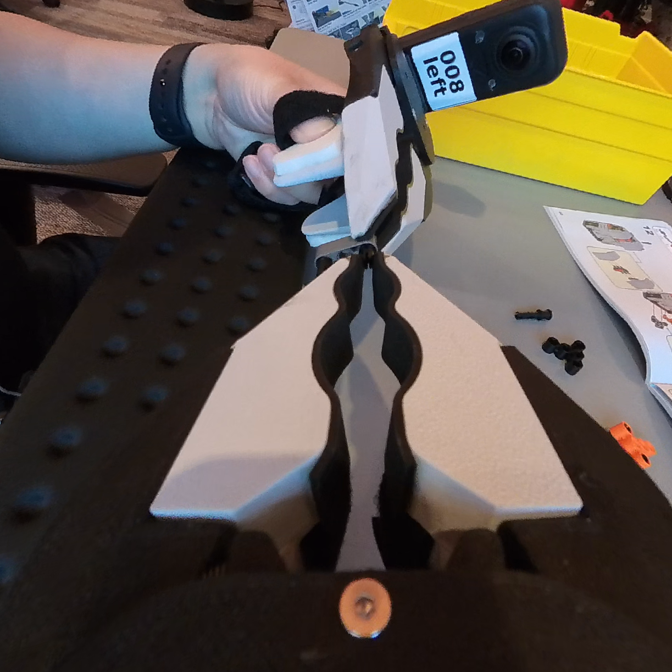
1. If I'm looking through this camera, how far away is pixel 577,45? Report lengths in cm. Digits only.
45.7
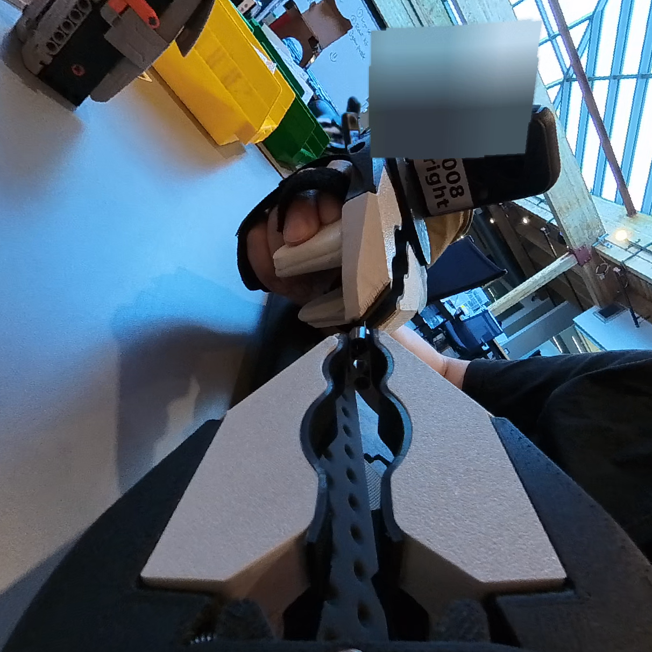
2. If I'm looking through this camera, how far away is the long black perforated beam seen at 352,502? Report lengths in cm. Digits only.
24.2
